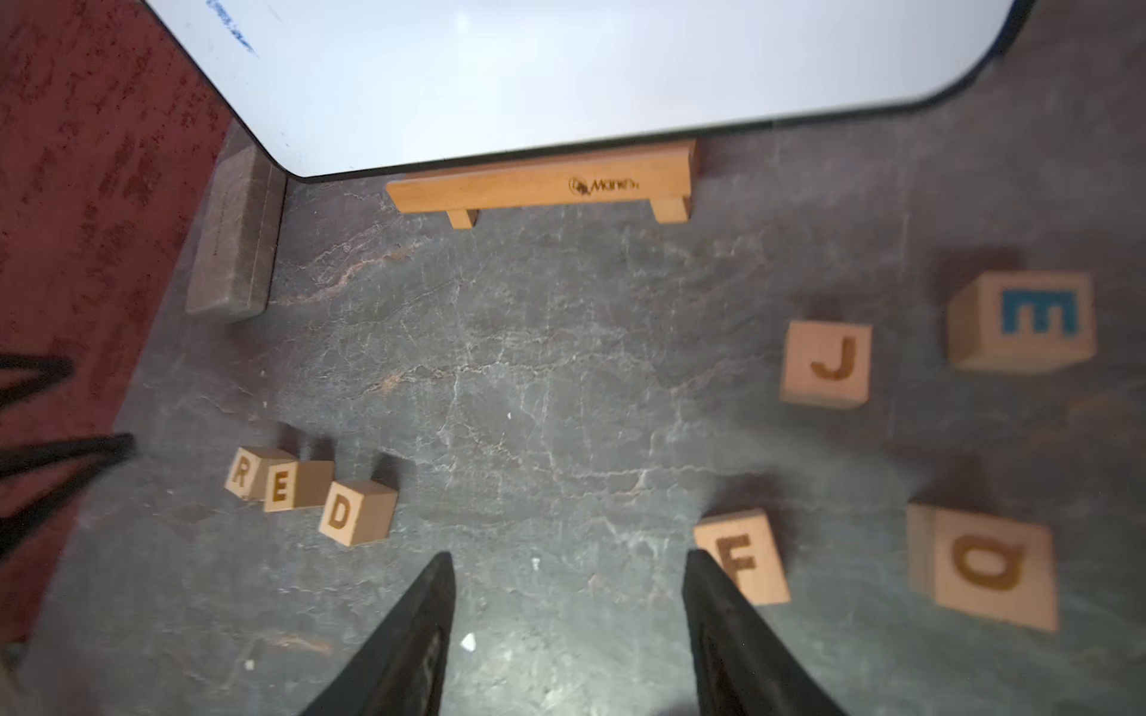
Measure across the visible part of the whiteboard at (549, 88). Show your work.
Actual span: about 40.0 cm
Opposite edges: (216, 88), (945, 88)
Span in the image = 945 - 216 = 729 px
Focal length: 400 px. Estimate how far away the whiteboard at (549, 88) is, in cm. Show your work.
Distance = focal length * actual span / span in the image = 400 * 40.0 / 729 = 21.9 cm
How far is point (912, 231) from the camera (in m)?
0.190
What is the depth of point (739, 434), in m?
0.200
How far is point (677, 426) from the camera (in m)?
0.212
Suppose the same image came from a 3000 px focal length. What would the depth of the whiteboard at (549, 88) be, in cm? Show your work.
Distance = focal length * actual span / span in the image = 3000 * 40.0 / 729 = 164.6 cm
